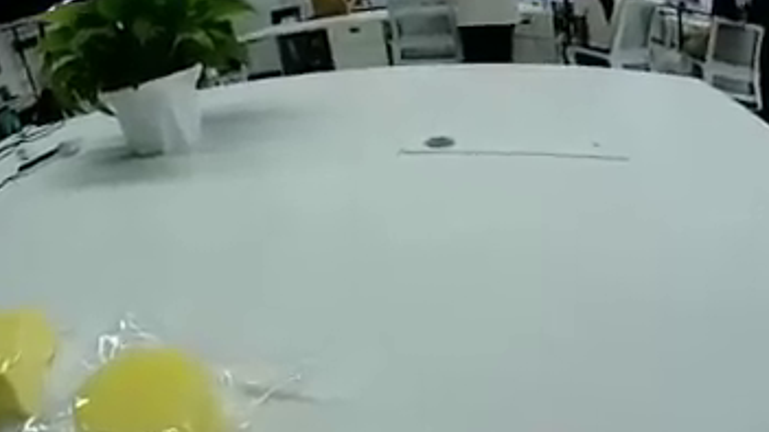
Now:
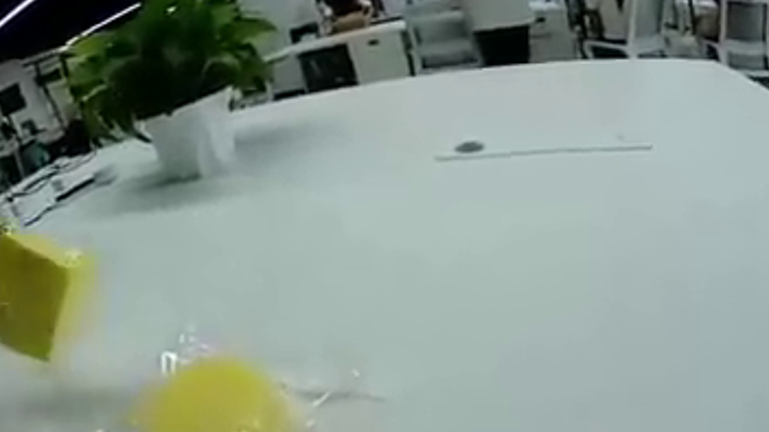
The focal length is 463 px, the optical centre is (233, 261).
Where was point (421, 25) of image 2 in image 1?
[404, 17]
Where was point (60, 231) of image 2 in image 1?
[18, 202]
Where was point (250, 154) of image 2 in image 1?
[218, 134]
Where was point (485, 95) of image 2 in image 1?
[463, 91]
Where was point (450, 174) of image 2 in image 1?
[419, 169]
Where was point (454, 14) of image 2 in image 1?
[439, 8]
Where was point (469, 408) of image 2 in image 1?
[415, 419]
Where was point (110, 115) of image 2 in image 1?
[78, 86]
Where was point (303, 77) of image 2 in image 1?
[280, 59]
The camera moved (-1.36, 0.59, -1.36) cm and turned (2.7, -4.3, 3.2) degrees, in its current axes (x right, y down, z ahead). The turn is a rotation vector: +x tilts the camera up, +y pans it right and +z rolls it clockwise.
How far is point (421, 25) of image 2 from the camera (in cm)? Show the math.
In image 1: (404, 17)
Lens distortion: too large to triangulate
Depth ≈ 277.5 cm
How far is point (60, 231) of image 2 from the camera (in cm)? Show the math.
In image 1: (18, 202)
Lens distortion: too large to triangulate
Depth ≈ 83.9 cm
